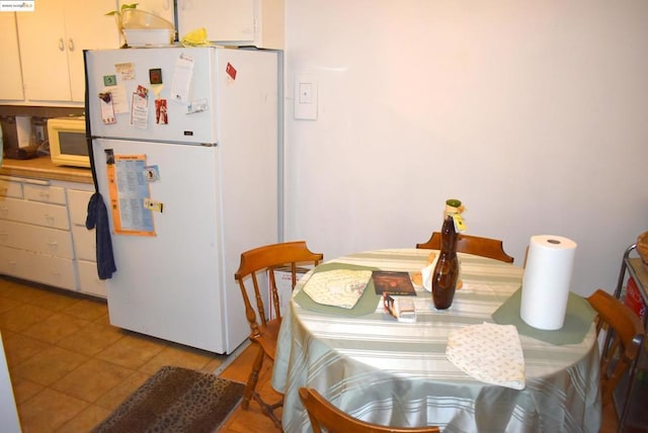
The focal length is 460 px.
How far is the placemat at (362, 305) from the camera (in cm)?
157.7
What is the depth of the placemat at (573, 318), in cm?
150.2
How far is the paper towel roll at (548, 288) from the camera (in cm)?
142.3
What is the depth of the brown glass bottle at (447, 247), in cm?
149.8
